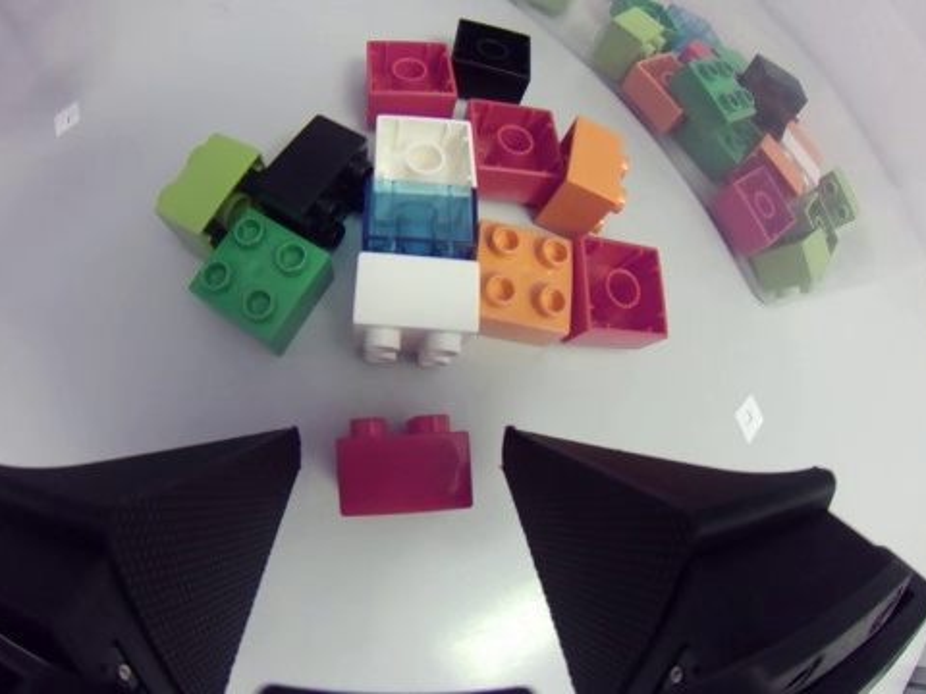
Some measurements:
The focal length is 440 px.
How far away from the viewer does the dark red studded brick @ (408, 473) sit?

About 9.9 cm from the camera.

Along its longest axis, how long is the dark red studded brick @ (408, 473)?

3.1 cm.

